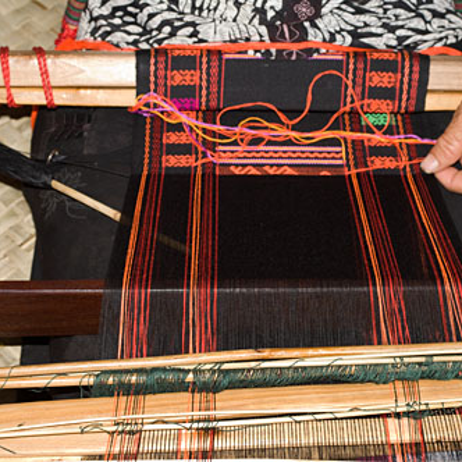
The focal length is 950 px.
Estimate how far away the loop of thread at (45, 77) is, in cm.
89.2
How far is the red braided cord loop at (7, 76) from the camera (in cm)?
88.3
